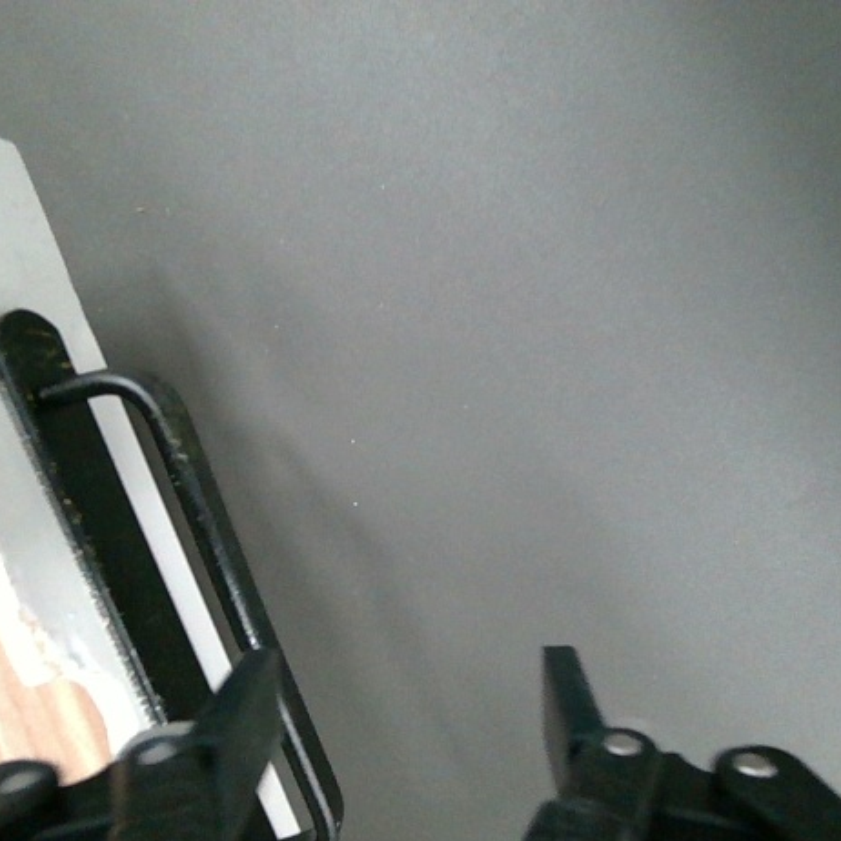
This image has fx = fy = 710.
Can you see if the black bar handle seen at (x=193, y=528) is left of the fingertips?
=> Yes
How far forward until the jaws are level with the black bar handle seen at (x=193, y=528)?
=> About 3.2 cm
